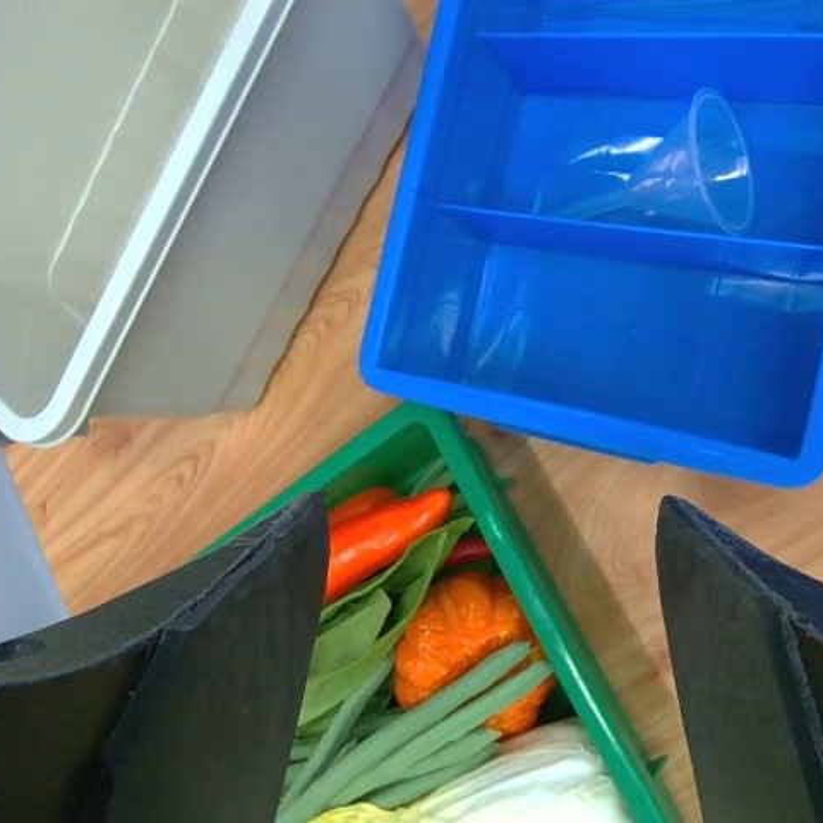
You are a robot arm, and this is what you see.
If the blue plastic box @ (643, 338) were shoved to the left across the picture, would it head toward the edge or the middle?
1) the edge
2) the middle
2
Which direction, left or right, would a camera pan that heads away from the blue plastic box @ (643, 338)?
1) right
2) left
2
